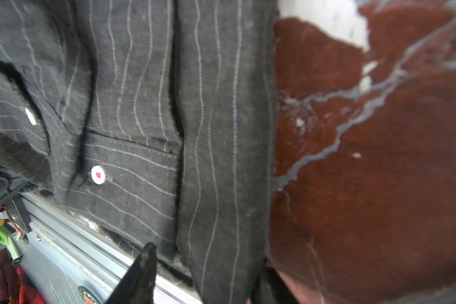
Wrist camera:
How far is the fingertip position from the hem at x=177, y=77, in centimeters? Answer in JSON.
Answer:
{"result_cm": 7.4}
